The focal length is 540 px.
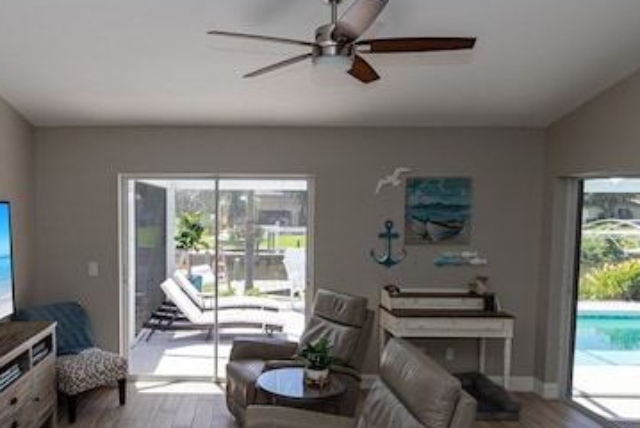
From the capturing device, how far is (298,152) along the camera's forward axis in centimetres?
516

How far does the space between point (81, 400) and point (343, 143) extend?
329cm

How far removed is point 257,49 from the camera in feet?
11.9

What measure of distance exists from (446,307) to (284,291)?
149 centimetres

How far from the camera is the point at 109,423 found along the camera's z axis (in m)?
3.92

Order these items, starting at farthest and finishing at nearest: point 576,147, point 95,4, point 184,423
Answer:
point 576,147
point 184,423
point 95,4

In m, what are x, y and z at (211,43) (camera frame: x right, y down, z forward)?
(-0.71, -1.08, 3.46)

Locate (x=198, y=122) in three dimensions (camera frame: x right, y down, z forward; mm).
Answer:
(-1123, -835, 4900)

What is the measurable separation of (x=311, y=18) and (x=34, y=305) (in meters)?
3.61

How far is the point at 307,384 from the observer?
11.4ft

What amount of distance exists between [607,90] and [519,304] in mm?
1995

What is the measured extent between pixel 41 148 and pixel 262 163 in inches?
82.2

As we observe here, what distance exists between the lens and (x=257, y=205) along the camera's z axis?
5.20m

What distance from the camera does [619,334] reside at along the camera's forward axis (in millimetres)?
4623

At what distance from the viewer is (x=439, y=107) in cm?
483

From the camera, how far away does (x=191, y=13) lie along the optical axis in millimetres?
3101

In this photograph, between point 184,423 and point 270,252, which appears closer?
point 184,423

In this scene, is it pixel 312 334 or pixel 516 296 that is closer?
pixel 312 334

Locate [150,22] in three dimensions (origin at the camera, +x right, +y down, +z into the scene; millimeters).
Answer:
(-1008, -1128, 3154)

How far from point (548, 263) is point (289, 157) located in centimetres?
249

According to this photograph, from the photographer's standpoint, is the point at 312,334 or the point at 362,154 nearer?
the point at 312,334

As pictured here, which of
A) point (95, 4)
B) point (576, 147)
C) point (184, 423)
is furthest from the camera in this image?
point (576, 147)

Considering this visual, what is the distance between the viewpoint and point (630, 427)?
439cm
